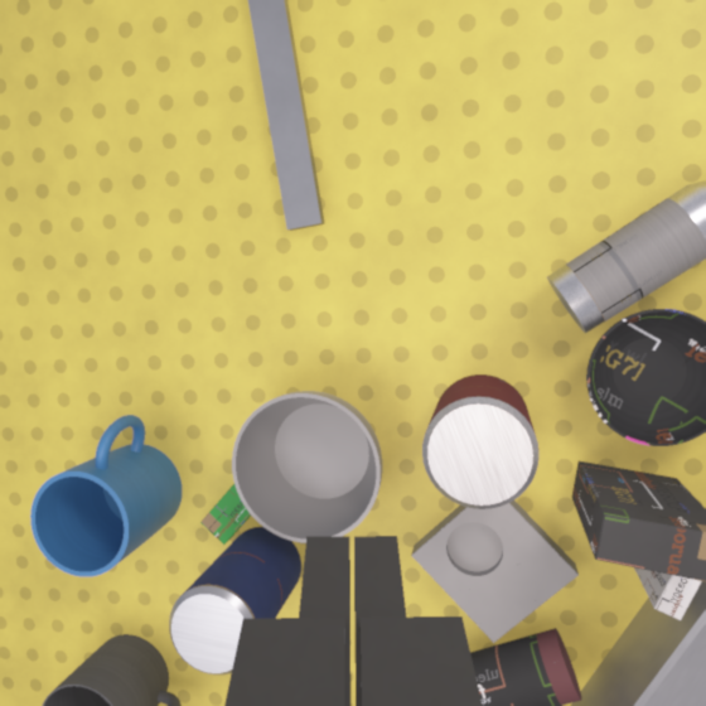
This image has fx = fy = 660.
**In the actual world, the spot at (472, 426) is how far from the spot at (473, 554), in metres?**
0.16 metres.

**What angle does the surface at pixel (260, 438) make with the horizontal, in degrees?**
69°.

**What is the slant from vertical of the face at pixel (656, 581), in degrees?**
0°.

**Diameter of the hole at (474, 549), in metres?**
0.04 metres.

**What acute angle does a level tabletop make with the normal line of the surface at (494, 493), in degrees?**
90°.

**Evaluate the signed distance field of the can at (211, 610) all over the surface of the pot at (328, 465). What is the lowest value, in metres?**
0.02 metres.

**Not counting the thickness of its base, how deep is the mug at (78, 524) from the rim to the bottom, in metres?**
0.09 metres.

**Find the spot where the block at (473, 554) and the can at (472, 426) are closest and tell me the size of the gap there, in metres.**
0.01 metres.

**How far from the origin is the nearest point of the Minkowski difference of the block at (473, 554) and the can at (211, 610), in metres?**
0.10 metres.

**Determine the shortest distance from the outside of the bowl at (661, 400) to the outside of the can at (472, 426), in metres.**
0.04 metres.

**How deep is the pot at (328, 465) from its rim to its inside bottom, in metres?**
0.05 metres.

